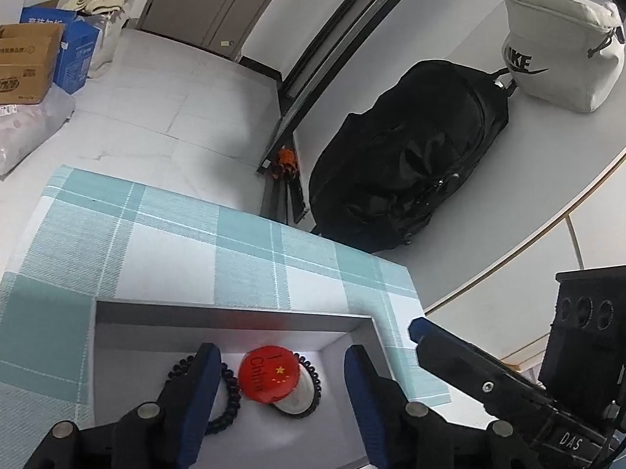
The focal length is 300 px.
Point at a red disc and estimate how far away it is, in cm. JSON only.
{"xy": [269, 372], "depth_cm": 19.3}
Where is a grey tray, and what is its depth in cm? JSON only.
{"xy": [269, 456], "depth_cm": 17.5}
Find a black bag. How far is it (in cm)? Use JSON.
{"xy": [394, 160], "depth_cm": 44.9}
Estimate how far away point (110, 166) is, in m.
0.773
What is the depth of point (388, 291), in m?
0.358
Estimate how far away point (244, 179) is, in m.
1.062
